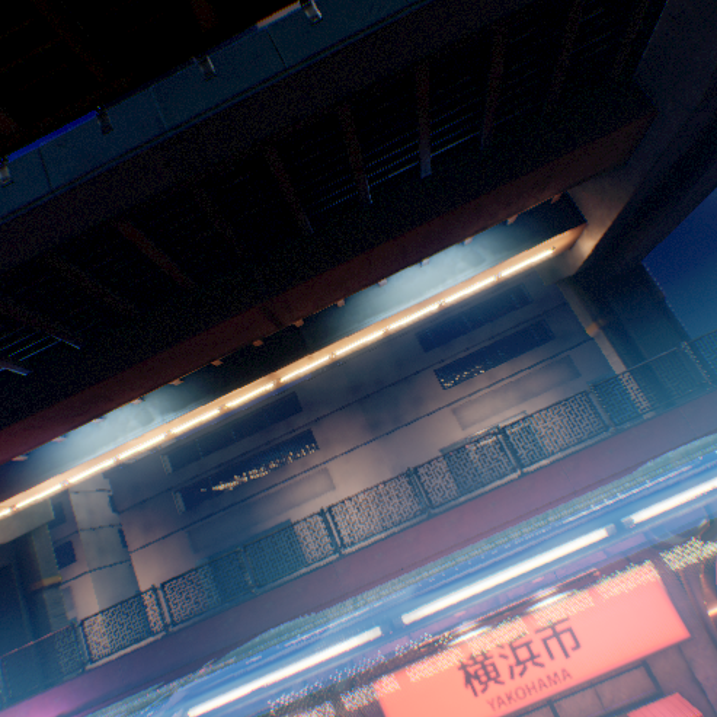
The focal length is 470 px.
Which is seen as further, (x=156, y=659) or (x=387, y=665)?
(x=156, y=659)

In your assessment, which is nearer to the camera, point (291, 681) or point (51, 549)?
point (291, 681)

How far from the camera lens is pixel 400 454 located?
31941 millimetres

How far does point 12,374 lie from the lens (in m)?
12.9

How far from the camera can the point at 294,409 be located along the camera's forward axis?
114 ft

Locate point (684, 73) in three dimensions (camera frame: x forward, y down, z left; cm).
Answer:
(1118, -653, -747)

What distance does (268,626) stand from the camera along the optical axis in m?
11.1

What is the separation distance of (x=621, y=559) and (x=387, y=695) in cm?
610

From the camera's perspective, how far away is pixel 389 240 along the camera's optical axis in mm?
12411

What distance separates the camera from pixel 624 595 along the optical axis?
33.1ft

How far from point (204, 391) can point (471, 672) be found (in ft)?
42.0

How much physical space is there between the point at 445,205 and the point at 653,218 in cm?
869

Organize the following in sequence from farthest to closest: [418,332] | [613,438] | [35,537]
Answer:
[418,332] > [35,537] > [613,438]

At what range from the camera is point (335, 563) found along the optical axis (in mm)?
11284

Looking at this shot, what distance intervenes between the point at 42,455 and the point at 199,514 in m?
16.4

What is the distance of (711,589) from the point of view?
339 inches

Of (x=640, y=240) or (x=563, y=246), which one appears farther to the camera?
(x=563, y=246)

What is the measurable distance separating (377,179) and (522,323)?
77.0ft

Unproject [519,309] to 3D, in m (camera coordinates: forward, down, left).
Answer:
(33.36, -3.44, -11.35)

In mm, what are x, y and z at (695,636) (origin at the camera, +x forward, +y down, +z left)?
(10004, 5976, -7234)

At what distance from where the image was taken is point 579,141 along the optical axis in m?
12.4

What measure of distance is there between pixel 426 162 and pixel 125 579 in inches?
1492

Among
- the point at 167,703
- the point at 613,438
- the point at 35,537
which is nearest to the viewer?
the point at 167,703
